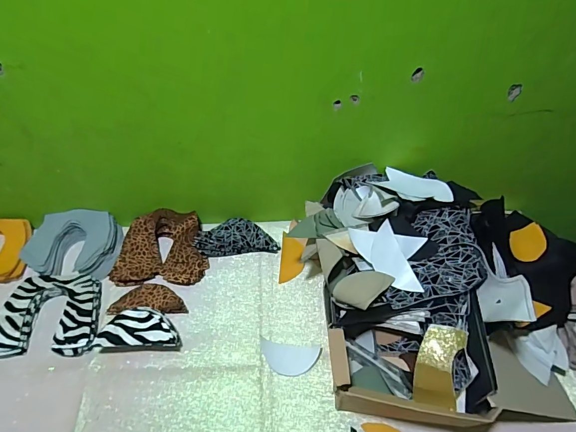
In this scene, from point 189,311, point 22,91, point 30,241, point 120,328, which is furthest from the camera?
point 30,241

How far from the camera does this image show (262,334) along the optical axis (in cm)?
61.0

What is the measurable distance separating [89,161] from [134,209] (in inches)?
5.39

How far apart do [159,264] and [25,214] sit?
0.918ft

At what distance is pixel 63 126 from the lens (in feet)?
1.802

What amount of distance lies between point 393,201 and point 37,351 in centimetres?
59.6

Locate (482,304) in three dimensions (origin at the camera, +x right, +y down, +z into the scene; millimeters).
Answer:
(257, 117, 499)

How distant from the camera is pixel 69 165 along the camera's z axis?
0.612 meters

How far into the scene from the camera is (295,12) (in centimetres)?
50.0

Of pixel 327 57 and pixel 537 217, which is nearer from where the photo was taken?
pixel 327 57

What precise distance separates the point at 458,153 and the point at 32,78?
2.118 ft

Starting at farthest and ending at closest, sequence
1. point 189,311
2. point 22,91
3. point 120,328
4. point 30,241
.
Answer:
point 30,241 → point 189,311 → point 120,328 → point 22,91

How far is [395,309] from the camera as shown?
510mm

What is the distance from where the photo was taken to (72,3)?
0.420 m

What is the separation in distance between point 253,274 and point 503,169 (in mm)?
490

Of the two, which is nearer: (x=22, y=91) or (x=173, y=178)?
(x=22, y=91)

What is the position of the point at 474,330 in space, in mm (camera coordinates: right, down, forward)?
(237, 146, 479)

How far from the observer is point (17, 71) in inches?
19.19

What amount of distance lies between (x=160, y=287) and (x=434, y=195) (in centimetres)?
47.0

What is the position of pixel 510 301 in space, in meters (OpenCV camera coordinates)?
(0.270, 0.104, 0.458)

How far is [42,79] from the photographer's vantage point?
496 millimetres

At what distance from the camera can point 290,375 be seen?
564 millimetres
